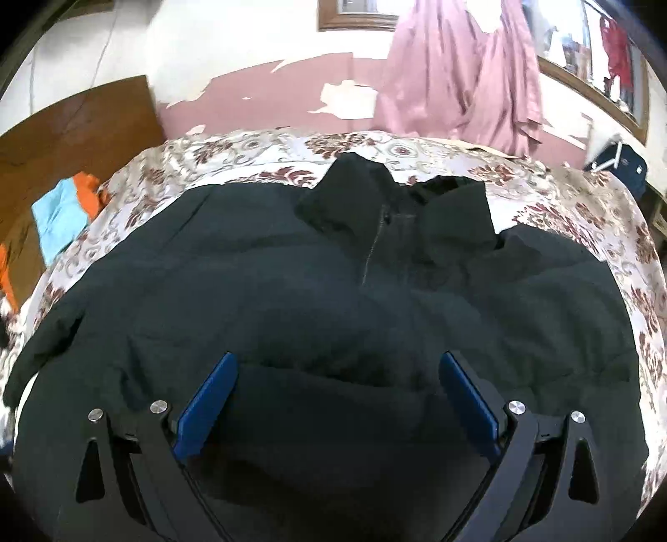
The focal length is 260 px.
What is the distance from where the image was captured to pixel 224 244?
21.6 cm

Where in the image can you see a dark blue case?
(617, 162)

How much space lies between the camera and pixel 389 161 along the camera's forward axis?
1.883 feet

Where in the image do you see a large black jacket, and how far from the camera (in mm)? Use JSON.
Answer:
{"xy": [334, 292], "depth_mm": 211}

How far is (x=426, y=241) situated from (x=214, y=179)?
365mm

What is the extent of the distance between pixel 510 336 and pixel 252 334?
0.20 m

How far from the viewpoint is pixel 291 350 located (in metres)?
0.17

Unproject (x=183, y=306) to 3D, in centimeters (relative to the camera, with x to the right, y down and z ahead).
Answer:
(-11.4, 1.9, 16.8)

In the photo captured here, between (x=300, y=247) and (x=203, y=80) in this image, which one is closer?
(x=300, y=247)

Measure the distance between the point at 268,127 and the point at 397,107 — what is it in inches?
21.68

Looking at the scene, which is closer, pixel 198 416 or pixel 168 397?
pixel 198 416

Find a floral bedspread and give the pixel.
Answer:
[583,196]

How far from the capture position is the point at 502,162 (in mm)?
636

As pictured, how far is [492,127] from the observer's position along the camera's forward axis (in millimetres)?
702

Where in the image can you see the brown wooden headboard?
[74, 134]

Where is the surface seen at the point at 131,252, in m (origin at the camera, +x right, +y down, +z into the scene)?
(-0.200, -0.027, 0.191)

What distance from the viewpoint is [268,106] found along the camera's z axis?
2.888 ft

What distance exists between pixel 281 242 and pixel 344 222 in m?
0.07

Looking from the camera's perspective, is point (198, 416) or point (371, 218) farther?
point (371, 218)

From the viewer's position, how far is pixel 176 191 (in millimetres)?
561

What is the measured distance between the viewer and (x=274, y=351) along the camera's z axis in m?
0.16
